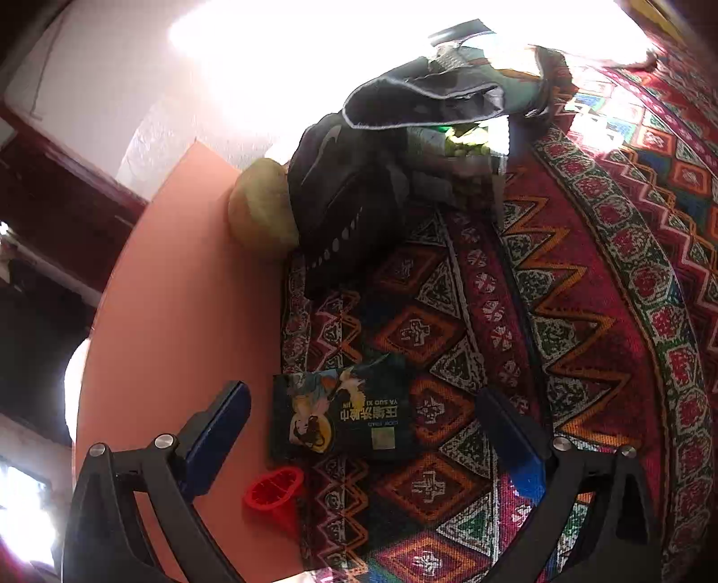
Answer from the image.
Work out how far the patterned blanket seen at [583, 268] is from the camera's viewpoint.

Roughly 3 inches

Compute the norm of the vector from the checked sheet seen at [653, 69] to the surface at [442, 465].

Checked sheet not found

